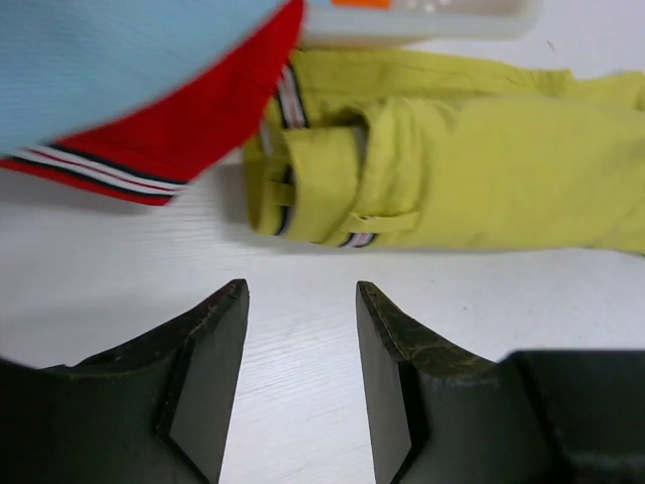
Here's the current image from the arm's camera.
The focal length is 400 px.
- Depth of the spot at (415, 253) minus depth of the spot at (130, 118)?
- 18.1 centimetres
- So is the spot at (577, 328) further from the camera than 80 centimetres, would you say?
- No
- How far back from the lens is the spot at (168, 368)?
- 7.4 centimetres
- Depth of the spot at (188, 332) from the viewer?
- 9.4 centimetres
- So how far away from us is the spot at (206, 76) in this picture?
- 14.7 centimetres
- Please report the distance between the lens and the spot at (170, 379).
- 7.5 centimetres
